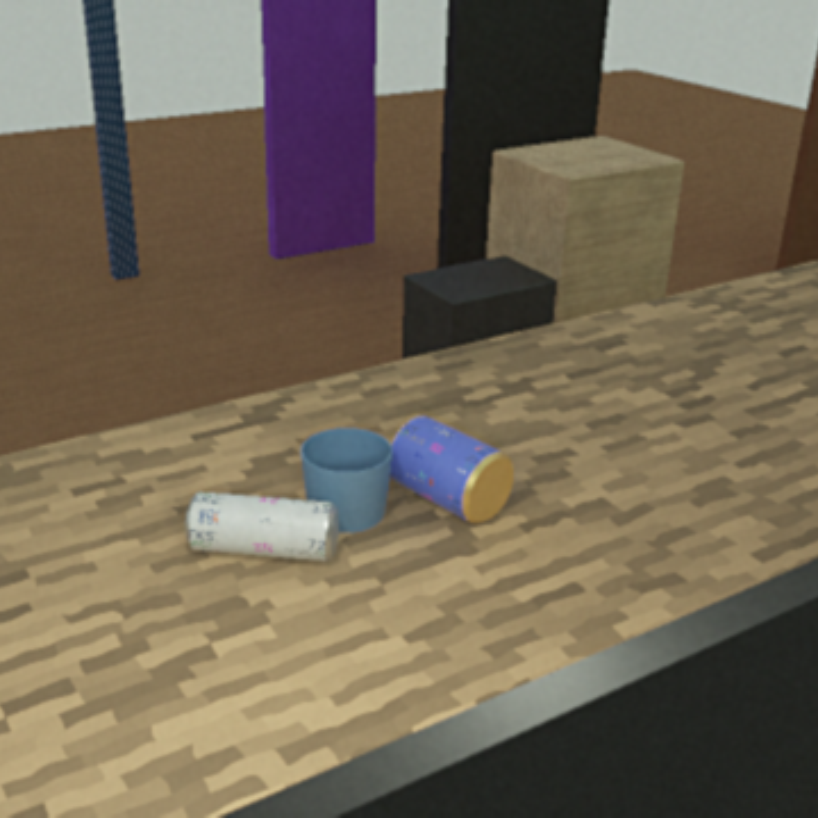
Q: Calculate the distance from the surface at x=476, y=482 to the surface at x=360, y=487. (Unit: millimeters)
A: 109
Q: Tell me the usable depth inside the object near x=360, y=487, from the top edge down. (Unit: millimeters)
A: 65
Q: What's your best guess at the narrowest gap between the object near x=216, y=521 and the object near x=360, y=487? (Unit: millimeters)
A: 10
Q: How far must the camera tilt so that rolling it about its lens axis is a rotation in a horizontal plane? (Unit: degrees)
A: 63
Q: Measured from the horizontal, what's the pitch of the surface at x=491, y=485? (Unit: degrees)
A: 90
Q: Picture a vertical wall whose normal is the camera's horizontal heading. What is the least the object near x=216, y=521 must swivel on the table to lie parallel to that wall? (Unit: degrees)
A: 6
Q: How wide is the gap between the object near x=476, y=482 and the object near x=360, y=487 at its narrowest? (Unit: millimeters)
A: 11
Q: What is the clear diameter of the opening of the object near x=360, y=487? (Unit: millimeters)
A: 84
